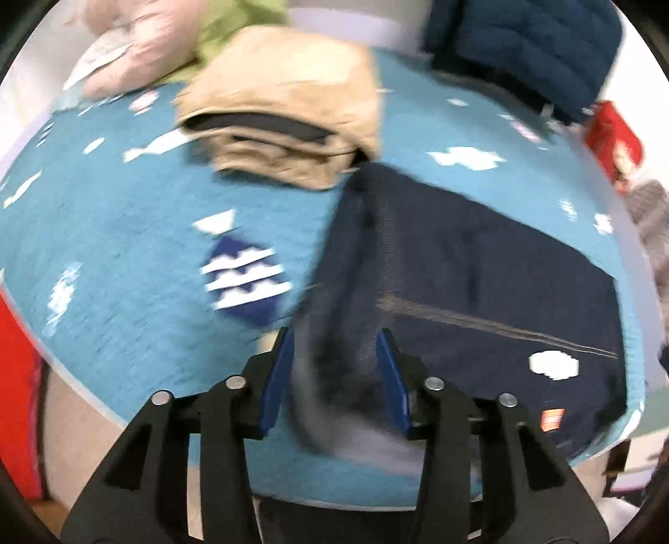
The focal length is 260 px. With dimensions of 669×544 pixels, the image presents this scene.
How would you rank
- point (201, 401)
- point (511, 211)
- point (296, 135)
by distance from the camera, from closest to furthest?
point (201, 401), point (296, 135), point (511, 211)

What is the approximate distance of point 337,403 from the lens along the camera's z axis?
17.6 cm

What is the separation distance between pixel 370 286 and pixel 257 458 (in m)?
0.17

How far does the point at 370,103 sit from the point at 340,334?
0.29 meters

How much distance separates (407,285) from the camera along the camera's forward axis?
0.741 feet

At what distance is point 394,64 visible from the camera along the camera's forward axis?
0.60 m

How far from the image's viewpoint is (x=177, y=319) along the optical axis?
0.20 metres

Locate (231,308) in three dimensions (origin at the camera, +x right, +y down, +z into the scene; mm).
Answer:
(-91, 33, 213)

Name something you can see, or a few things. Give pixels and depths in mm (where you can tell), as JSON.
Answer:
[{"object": "folded tan garment", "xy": [292, 104], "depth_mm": 230}, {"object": "blue quilted jacket", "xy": [522, 45]}, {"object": "dark navy garment", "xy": [480, 260], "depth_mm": 268}, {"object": "teal patterned tablecloth", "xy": [125, 209], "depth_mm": 243}]

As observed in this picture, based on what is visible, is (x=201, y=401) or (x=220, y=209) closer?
(x=201, y=401)

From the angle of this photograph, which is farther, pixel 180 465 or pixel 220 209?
pixel 220 209

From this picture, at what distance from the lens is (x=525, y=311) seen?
9.60 inches

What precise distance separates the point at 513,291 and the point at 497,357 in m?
0.09

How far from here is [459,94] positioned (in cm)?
56.0

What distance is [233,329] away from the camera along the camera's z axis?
20.4 centimetres

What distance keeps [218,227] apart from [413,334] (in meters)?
0.22

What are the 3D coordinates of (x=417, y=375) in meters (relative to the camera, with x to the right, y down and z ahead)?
(0.029, 0.037, 0.081)

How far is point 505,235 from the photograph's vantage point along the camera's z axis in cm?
29.2
